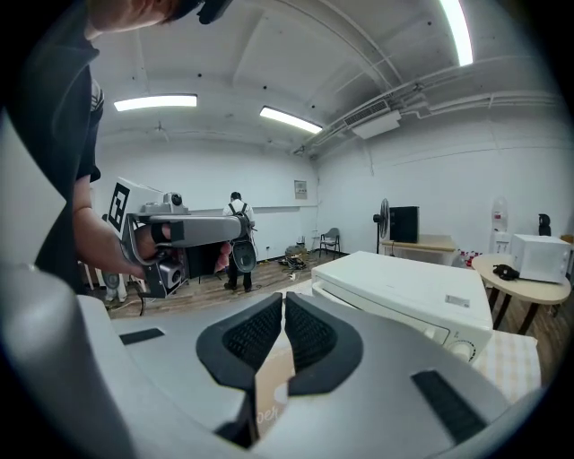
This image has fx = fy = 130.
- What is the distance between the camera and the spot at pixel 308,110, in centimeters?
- 226.4 cm, roughly.
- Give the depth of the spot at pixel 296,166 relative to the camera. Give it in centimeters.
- The spot at pixel 296,166 sits about 373.2 cm away.
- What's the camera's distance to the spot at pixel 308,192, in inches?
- It's about 157.3 in away.
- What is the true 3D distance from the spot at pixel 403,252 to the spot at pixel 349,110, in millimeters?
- Close to 3166 mm.
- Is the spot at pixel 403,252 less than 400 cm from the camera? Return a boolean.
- true
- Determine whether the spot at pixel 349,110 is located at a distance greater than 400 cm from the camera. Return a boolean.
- false
